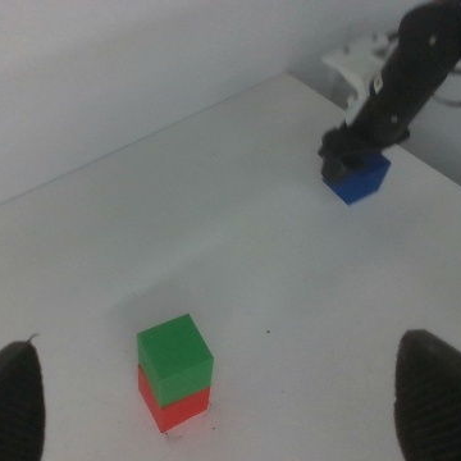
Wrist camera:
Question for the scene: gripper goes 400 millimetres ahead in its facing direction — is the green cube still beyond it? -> no
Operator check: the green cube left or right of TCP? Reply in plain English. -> To reach the green cube, the hand has to go left.
